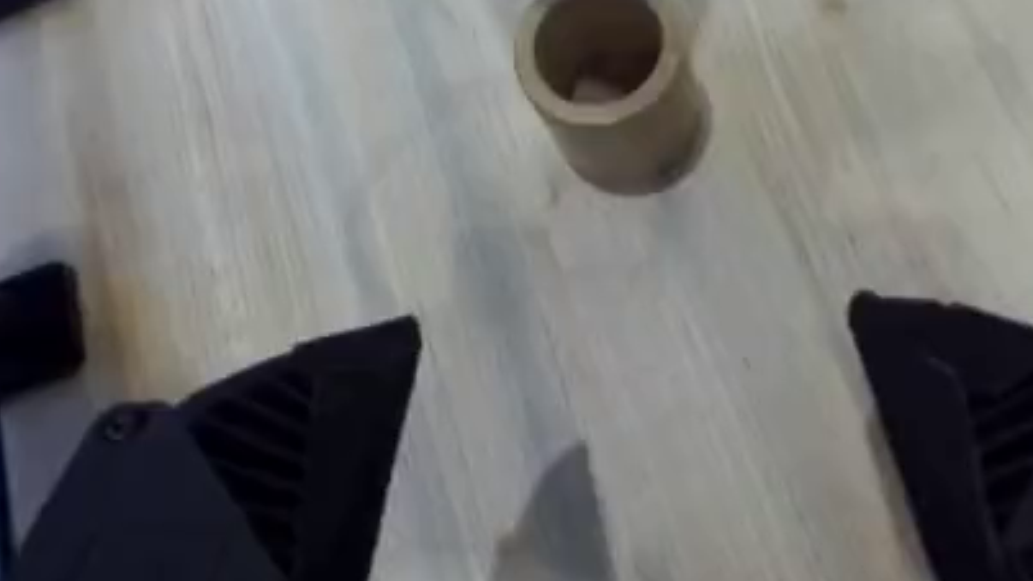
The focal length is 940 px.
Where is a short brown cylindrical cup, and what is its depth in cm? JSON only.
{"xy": [602, 55], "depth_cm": 35.5}
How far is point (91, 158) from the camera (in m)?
0.398
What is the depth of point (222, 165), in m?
0.387
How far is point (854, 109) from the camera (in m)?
0.350
